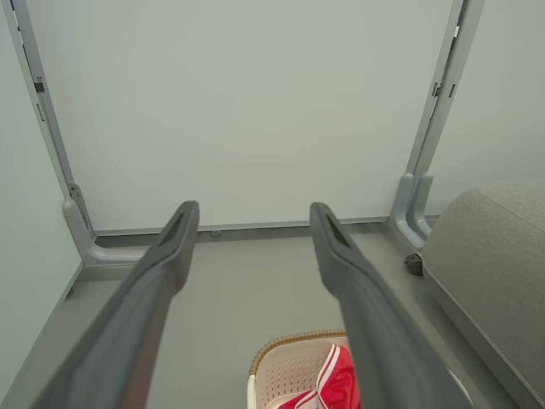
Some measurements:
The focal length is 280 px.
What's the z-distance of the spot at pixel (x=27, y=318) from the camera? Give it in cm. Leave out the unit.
45.1
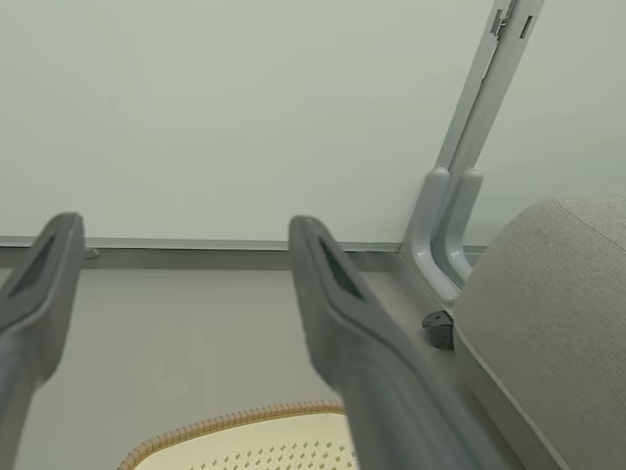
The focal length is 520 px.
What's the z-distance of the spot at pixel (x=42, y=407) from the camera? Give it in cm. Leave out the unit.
60.2
